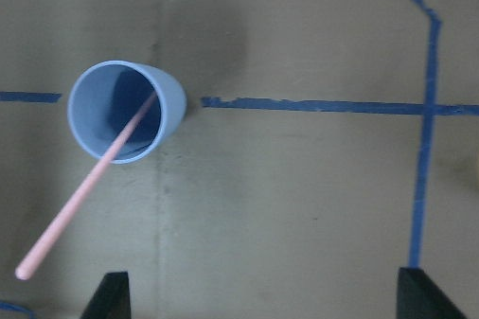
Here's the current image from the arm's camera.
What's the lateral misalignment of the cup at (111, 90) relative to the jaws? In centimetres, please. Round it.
left 12
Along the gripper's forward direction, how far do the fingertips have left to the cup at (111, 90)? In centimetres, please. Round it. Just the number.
24
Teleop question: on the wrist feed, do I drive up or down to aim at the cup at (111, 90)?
up
